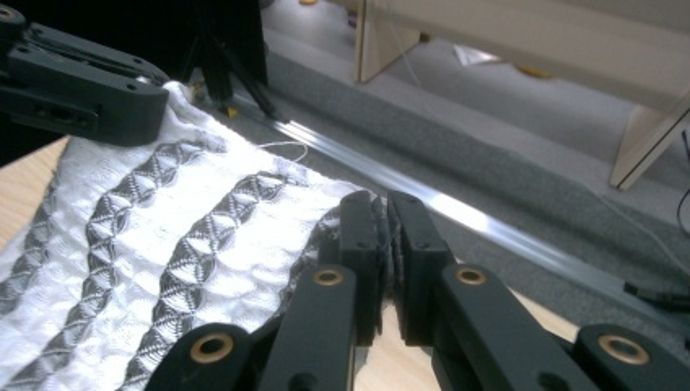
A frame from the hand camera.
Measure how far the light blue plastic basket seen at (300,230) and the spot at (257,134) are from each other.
This image doesn't seem to have a light blue plastic basket in it.
Where along the depth axis is the spot at (236,18), counting from the camera?
roughly 1364 mm
hey which is further back, the spot at (43,281) or the spot at (459,373)
the spot at (43,281)
